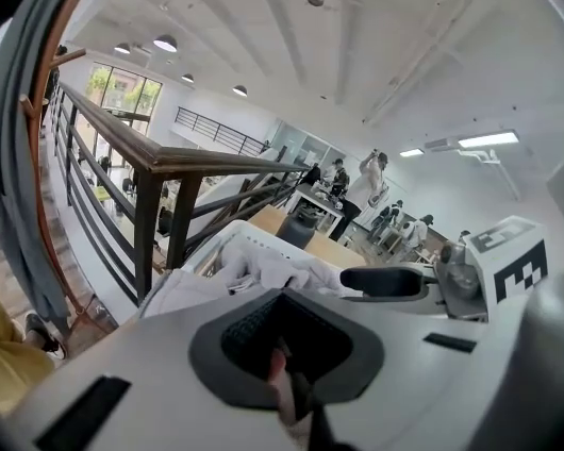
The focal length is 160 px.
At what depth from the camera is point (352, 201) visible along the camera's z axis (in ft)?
7.18

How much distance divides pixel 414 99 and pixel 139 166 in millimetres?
4321

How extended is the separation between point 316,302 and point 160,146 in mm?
448

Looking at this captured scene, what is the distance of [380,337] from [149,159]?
1.443ft

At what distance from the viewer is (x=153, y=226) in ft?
1.26

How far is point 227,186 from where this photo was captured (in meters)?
3.31

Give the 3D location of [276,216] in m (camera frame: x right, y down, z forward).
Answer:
(-0.035, -0.054, 0.958)

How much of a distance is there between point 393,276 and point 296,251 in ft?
0.68

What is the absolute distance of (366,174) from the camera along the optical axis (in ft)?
6.79

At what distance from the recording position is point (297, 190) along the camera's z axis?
2168 millimetres

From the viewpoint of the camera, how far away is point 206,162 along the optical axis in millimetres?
440

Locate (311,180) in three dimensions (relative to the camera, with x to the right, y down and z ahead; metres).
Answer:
(0.611, -0.938, 3.228)

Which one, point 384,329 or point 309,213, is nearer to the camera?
point 384,329

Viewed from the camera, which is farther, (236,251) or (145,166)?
(145,166)

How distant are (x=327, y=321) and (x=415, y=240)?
15.473ft

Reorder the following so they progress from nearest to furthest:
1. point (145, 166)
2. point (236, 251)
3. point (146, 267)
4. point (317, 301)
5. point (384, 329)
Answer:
point (384, 329) → point (317, 301) → point (236, 251) → point (145, 166) → point (146, 267)

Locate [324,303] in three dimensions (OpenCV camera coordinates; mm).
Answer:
(23, 44, 84)

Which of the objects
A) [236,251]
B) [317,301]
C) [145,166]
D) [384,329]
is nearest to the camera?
[384,329]

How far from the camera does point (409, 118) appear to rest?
2830mm

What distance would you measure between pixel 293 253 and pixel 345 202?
218.1 centimetres

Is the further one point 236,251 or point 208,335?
point 236,251

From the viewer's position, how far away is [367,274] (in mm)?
173

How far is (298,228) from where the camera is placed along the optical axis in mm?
591
